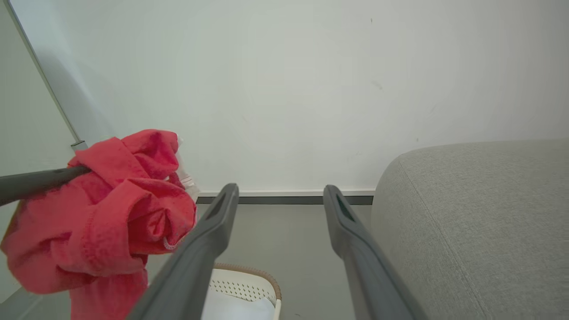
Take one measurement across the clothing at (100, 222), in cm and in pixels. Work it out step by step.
Physical size ≈ 18.6 cm
Edges: (48, 292), (168, 132)
Size in the image = sqrt((168 - 48)^2 + (292 - 132)^2) = 200 px
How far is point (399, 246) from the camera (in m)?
0.344
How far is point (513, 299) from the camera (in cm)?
18.8
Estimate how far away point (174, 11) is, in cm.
61.8
